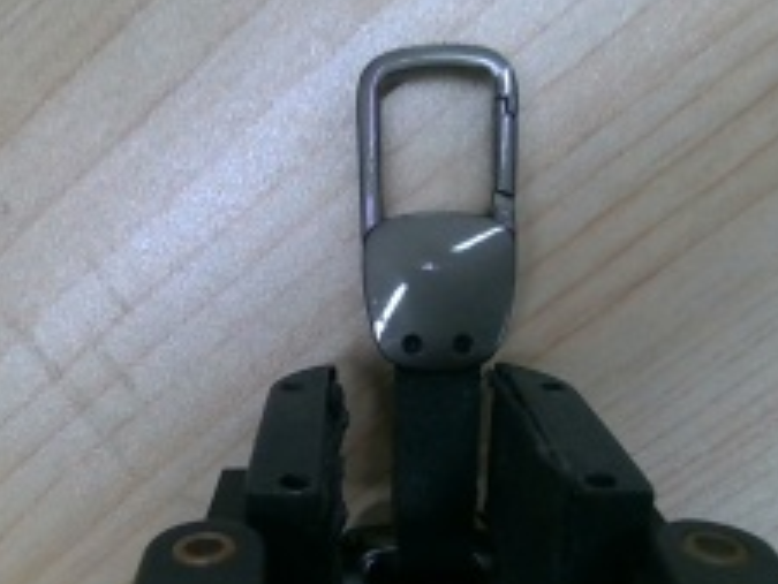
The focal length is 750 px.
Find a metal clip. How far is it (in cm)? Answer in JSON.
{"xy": [437, 253], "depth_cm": 8.7}
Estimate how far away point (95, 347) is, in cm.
11.6
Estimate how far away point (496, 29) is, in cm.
10.1
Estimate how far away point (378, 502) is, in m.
0.10
